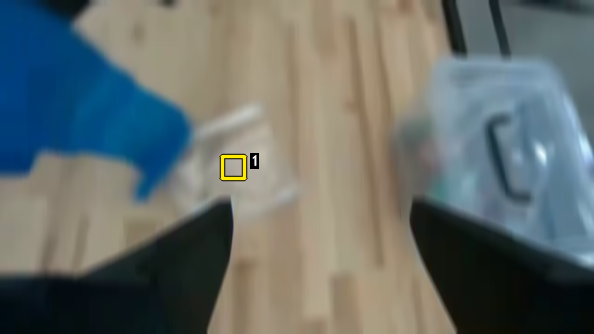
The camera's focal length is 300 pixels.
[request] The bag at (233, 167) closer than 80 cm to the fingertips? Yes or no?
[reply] Yes
